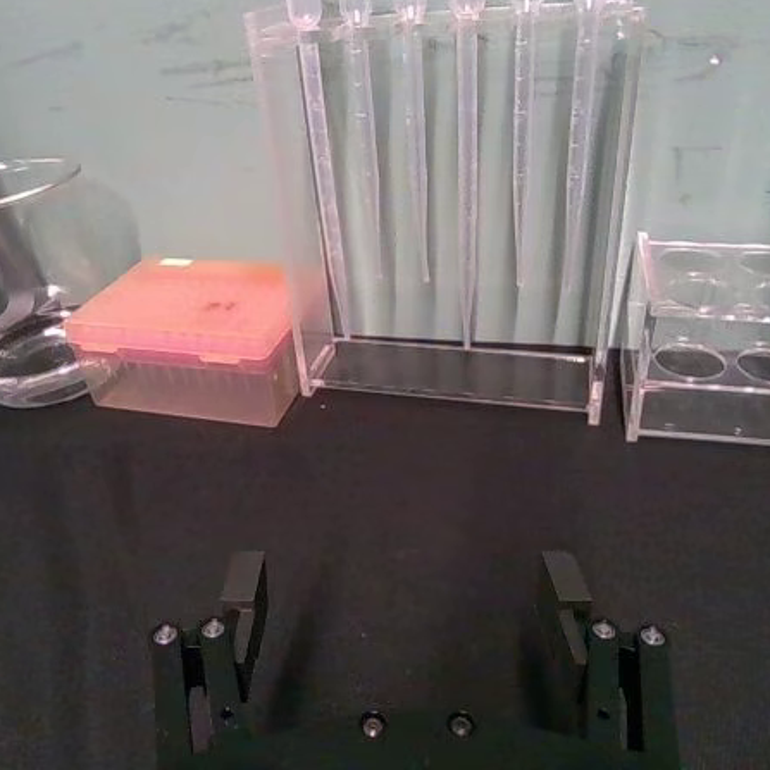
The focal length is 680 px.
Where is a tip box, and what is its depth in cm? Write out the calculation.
Location: (188, 340)
Edges: (67, 337), (291, 345)
Apparent size = √((291 - 67)² + (345 - 337)²) = 224 px
Real size ≈ 11.8 cm
Distance = focal length × real size / apparent size = 680 × 11.8 / 224 = 35.8 cm
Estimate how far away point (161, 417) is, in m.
0.360
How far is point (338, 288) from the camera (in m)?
0.392
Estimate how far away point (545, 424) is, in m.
0.328
